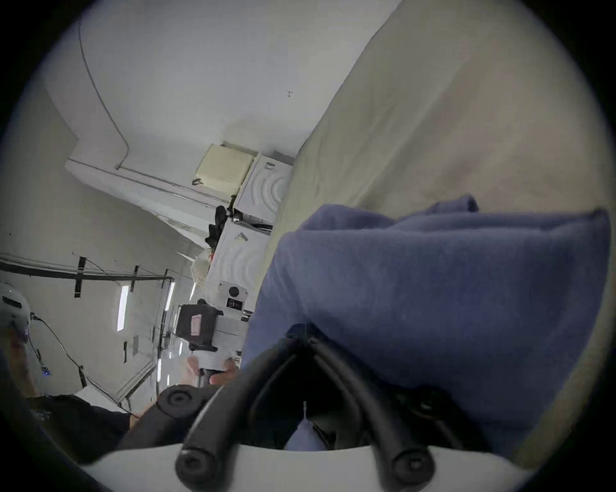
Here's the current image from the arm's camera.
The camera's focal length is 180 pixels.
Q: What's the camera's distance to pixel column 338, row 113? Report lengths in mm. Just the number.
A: 410
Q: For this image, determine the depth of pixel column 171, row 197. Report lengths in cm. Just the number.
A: 186.4
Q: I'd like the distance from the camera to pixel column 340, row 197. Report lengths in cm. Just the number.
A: 19.2
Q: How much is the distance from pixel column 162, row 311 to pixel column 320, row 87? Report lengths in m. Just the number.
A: 7.175
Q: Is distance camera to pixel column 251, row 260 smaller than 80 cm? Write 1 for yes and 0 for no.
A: 0
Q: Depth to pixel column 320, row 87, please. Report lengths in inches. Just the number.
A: 31.9
